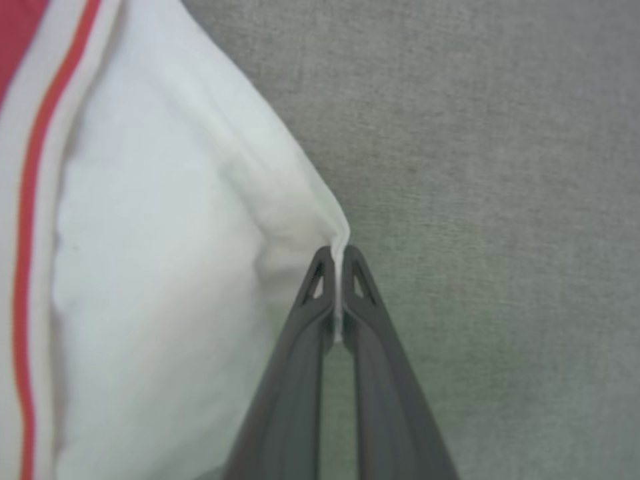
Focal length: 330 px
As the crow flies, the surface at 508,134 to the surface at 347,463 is 141 mm.
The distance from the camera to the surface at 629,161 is 139 mm.
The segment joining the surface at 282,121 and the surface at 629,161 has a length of 158 mm.
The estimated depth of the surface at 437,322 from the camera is 120 mm.
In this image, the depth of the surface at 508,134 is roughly 127 mm.
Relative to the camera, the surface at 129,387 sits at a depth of 112 mm.
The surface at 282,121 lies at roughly 112 mm from the camera.
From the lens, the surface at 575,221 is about 132 mm away.
